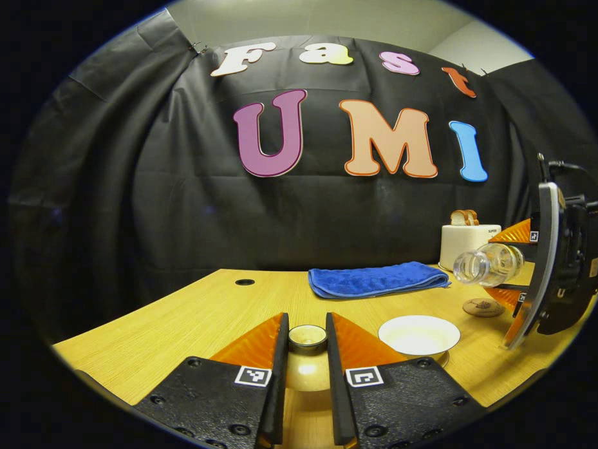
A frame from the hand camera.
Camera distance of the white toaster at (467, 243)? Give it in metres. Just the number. 0.436
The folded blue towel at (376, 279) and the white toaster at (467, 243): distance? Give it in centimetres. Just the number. 29.9
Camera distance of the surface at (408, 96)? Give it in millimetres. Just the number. 573
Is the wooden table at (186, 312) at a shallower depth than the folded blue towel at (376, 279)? Yes
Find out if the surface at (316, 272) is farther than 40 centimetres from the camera Yes
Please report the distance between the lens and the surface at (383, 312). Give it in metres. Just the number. 0.325
